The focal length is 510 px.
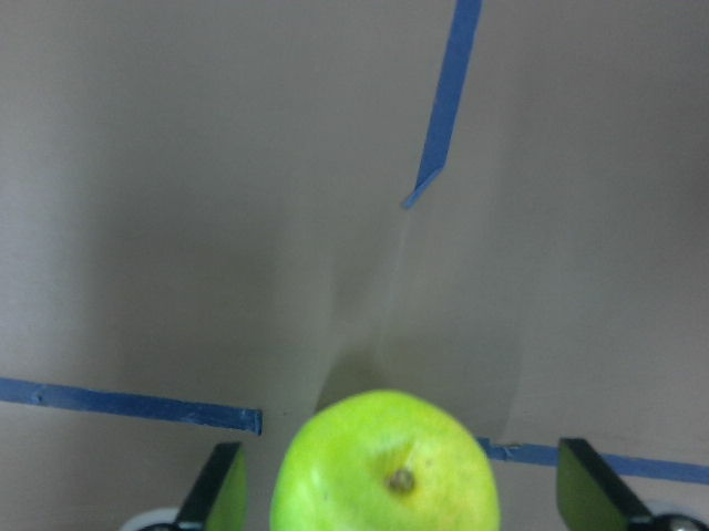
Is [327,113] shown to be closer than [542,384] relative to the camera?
Yes

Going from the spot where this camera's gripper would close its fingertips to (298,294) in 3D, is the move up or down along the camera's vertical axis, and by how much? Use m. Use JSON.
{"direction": "up", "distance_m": 0.046}

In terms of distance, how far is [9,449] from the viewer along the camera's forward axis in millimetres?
210

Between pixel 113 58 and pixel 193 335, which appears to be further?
pixel 193 335

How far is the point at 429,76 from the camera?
19.7 centimetres

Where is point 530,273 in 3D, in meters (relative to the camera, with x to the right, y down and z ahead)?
(0.073, 0.003, 0.218)

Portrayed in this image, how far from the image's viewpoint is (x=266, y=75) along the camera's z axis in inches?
7.50

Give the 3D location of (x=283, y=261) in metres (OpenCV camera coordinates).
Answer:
(-0.030, -0.002, 0.206)

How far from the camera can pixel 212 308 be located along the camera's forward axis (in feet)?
0.678

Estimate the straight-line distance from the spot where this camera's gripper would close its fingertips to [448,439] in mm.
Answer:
22

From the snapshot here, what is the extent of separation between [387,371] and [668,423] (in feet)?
0.451

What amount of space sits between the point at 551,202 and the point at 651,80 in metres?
0.063

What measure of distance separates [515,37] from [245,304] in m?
0.149

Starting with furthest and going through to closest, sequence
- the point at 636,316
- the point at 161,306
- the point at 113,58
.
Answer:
the point at 636,316 > the point at 161,306 > the point at 113,58

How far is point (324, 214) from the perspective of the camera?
20.3 cm

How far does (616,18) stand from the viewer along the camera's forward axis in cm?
19.9

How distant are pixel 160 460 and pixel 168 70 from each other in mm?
158

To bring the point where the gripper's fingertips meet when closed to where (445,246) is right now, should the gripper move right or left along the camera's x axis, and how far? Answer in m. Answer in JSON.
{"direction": "right", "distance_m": 0.024}

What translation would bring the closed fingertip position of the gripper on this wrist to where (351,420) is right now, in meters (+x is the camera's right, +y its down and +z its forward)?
(-0.014, -0.008, 0.006)

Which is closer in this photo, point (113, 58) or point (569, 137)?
point (113, 58)

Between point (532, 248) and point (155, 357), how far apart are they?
6.37 inches

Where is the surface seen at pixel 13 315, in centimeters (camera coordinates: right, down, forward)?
(-13.4, 1.9, 19.9)

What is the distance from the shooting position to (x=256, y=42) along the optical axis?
18.8 cm

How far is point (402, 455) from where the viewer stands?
6.41 inches

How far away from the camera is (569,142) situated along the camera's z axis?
0.682 feet

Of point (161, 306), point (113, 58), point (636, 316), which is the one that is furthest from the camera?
point (636, 316)

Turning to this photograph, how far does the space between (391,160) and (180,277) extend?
0.312 ft
